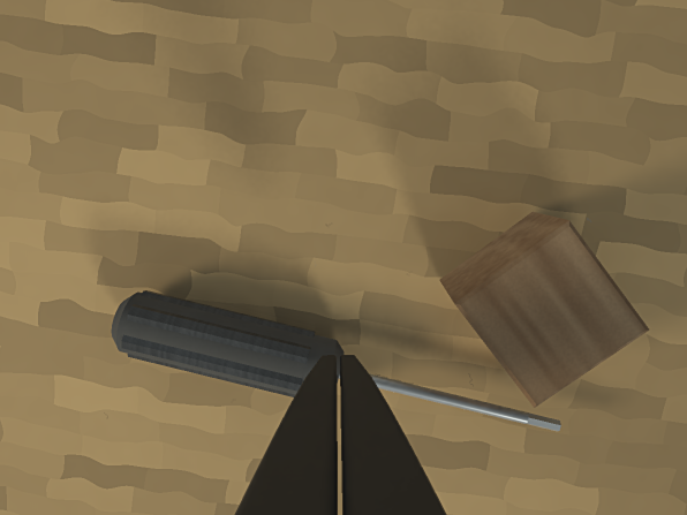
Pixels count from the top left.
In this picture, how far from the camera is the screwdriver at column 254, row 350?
0.163 m
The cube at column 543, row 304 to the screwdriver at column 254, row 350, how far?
0.080 m
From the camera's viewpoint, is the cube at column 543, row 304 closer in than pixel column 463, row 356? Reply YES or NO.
YES
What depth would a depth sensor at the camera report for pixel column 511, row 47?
0.166 m
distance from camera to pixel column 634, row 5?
0.162 m
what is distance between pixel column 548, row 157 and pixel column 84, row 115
0.141 m
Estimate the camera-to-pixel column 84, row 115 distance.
0.175 m
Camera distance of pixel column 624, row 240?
0.172 m
